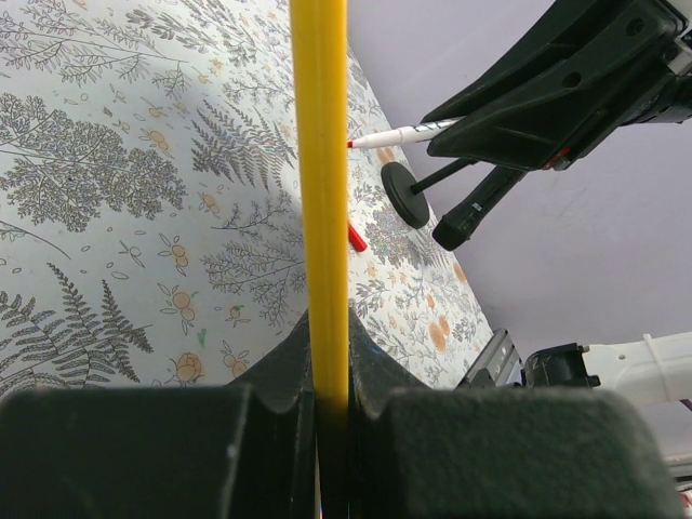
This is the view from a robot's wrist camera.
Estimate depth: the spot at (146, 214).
Roughly 11.0 inches.
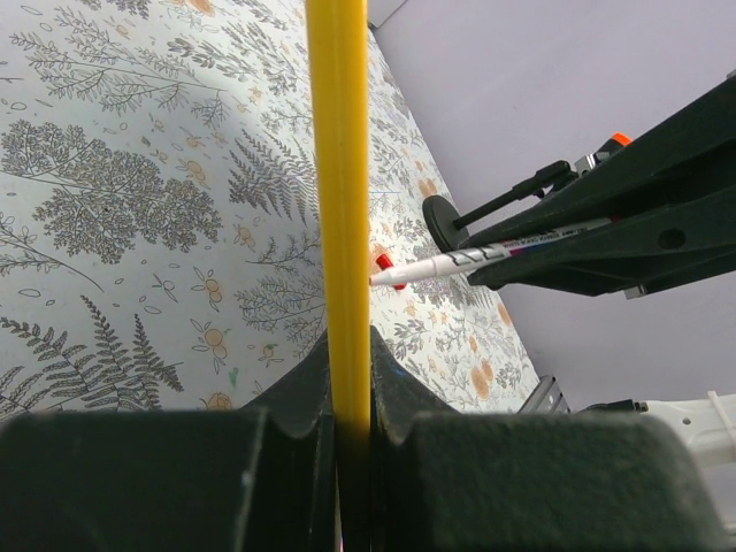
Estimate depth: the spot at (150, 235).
Roughly 10.8 inches.
